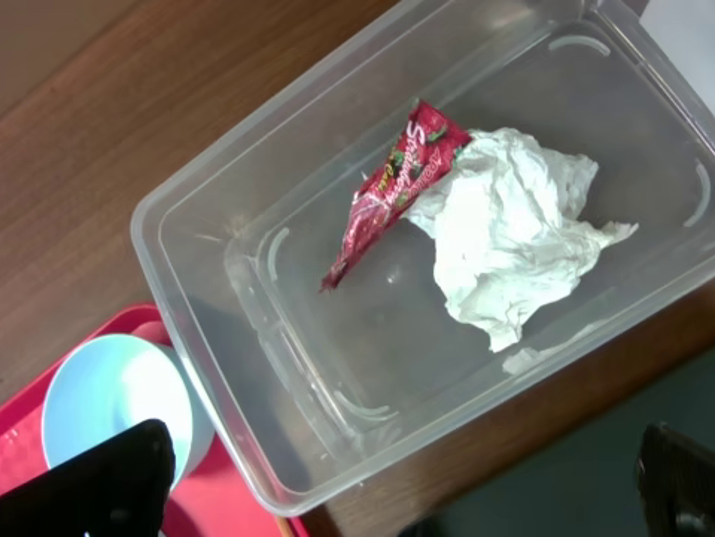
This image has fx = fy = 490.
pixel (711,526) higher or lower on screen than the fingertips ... lower
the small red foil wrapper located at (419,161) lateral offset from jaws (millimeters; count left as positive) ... -8
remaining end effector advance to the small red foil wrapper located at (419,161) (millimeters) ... 228
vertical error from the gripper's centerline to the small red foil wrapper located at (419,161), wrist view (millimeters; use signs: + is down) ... -6
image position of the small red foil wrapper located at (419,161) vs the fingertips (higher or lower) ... higher
